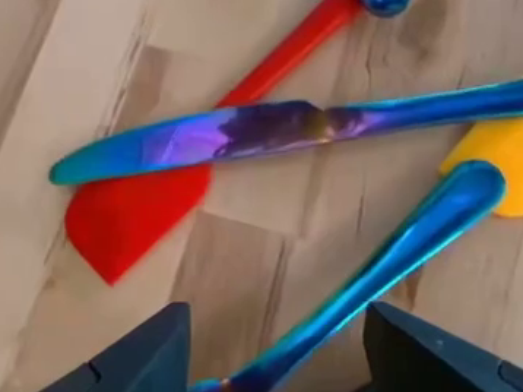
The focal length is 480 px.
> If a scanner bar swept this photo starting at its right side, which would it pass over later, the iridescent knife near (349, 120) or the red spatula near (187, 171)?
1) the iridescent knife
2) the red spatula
2
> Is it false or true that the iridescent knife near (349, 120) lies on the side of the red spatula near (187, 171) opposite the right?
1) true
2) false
2
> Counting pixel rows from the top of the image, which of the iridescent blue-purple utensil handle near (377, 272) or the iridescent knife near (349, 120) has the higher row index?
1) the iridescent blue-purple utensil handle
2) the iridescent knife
1
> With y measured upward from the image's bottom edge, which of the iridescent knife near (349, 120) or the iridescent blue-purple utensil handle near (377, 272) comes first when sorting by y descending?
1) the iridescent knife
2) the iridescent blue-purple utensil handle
1
